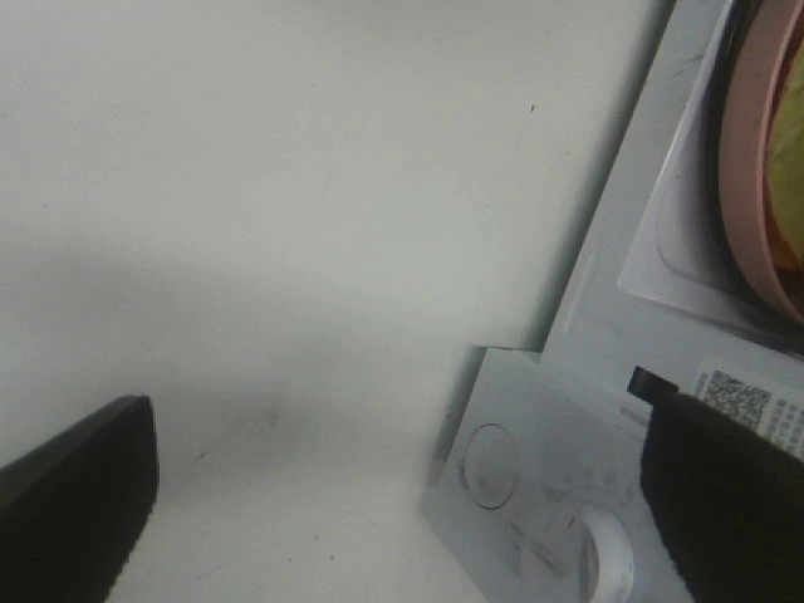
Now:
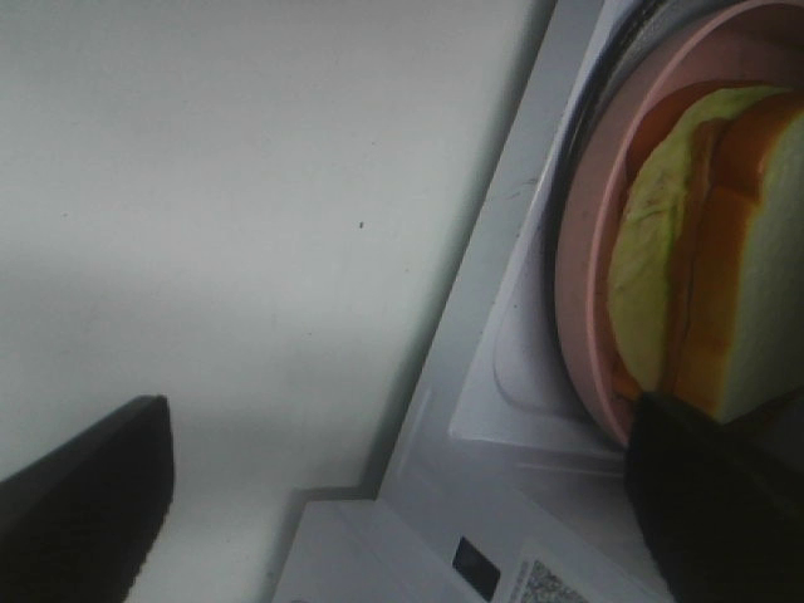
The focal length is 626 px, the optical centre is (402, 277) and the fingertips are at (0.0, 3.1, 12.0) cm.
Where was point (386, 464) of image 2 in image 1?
[548, 329]
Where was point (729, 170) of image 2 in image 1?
out of view
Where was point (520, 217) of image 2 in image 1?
[685, 93]
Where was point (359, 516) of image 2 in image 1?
[533, 363]
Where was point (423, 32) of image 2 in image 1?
out of view
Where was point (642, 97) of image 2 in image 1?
out of view
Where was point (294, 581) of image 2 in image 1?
[479, 410]
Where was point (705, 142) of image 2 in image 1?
out of view
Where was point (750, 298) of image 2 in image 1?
out of view
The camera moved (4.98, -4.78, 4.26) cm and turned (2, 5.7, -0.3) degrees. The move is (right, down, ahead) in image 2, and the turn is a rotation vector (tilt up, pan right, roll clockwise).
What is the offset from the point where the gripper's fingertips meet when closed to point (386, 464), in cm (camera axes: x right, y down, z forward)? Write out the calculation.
In image 1: (548, 329)
Lens distortion: small
Corrected for the turn = (548, 329) rotated by (-2, -5.7, 0.3) degrees = (484, 351)
Disparity in y = 351 − 464 = -113 px
Pixels from centre = 351 − 277 = 74 px
Depth = (focal length × move down − pixels from centre × move ahead) / disparity = (626 × (-4.78) − 74 × 4.26) / (-113) = (-2992.28 − 315.24) / (-113) = -3307.52 / (-113) = 29.3 cm
Right of the camera = (x − centre x) × depth / focal length = (386 − 402) × 29.3 / 626 = -0.7 cm
Down from the camera = (y − centre y) × depth / focal length = (464 − 277) × 29.3 / 626 = 8.8 cm
From the fingertips = (right, down, depth) − fingertips = (-0.7, 8.8, 29.3) − (0.0, 3.1, 12.0) = (-0.7, 5.7, 17.3) cm
Between the fingers? no
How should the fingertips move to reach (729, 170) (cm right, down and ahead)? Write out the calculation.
In image 1: out of view, so can't triangulate
Depth by eye ≈ 24.1 cm
Right of the camera ≈ 12.4 cm
Down from the camera ≈ -4.1 cm
From the fingertips = (right, down, depth) − fingertips = (12.4, -4.1, 24.1) − (0.0, 3.1, 12.0) = (12.4, -7.2, 12.1) cm
Between the fingers? no
